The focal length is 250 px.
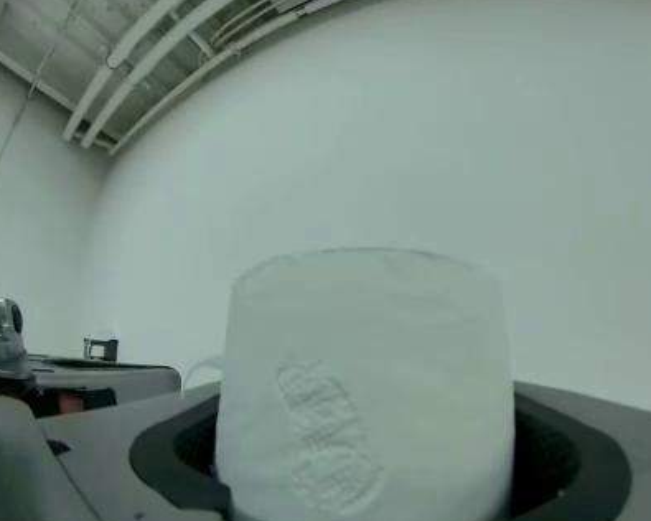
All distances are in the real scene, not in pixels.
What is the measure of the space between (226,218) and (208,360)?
1.306ft

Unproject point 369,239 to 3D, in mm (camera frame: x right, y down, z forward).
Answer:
(83, -39, 461)

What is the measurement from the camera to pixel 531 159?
1.134 ft

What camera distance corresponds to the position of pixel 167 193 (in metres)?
0.995

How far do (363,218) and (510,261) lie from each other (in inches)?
10.92

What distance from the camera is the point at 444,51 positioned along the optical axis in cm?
54.0

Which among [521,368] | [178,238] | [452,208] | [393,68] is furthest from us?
[178,238]

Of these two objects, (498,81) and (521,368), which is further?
(498,81)

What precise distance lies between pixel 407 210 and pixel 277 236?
0.999 ft

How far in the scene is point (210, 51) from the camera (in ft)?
3.704

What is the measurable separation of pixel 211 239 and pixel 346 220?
45.1cm

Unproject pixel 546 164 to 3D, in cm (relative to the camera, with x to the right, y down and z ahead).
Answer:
(40.0, -17.9, 33.2)

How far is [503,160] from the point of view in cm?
36.8

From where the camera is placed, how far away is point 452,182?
0.407 metres

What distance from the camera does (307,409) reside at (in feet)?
0.205

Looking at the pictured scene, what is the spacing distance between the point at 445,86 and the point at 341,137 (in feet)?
0.971

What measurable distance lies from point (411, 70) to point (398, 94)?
119mm

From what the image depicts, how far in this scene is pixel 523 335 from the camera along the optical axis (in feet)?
0.978

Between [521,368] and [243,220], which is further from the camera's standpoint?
[243,220]

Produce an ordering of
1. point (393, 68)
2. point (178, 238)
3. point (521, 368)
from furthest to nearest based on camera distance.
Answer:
1. point (178, 238)
2. point (393, 68)
3. point (521, 368)

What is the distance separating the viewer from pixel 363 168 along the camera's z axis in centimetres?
51.9

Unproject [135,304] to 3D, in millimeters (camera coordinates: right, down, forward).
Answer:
(-757, 174, 885)

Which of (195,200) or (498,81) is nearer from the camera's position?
(498,81)
